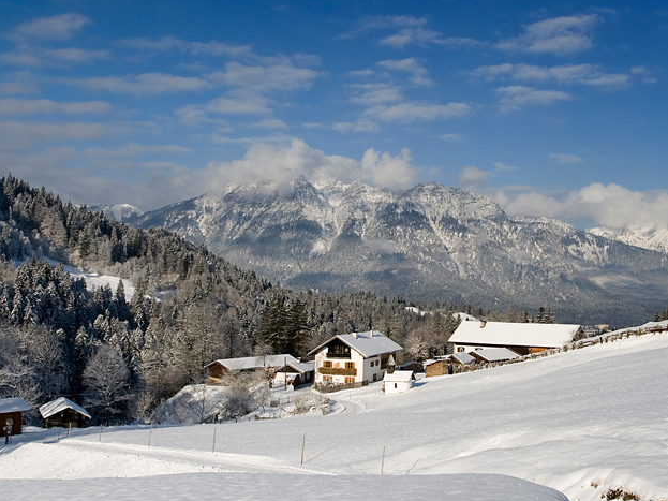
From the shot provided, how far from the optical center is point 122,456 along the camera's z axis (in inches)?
1072

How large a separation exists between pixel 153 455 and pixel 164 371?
5019 cm

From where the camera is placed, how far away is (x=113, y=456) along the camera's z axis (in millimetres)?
27407

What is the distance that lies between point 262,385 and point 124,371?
18543 millimetres

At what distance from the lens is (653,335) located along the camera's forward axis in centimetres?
4616

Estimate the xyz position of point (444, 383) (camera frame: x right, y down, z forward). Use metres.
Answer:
(10.72, 12.83, 53.29)

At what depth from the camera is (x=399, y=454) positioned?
2294 centimetres

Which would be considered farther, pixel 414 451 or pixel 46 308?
pixel 46 308

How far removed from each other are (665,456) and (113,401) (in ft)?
220

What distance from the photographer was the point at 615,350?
45652 mm

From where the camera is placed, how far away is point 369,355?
246ft

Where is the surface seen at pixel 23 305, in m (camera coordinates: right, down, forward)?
(-38.32, 6.90, 73.46)

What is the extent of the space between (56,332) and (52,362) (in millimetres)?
6465

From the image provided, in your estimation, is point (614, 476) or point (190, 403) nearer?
point (614, 476)

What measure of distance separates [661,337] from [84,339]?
69870 mm

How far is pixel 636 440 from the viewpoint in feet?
53.8

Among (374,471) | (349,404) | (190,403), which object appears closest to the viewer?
(374,471)

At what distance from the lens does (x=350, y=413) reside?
42.6 meters

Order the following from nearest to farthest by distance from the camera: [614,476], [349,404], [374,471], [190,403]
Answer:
1. [614,476]
2. [374,471]
3. [349,404]
4. [190,403]

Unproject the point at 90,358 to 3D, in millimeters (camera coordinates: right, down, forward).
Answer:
(-31190, 14117, 75616)

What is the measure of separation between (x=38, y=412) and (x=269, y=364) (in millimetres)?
27510

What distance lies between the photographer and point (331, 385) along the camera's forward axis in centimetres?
6858
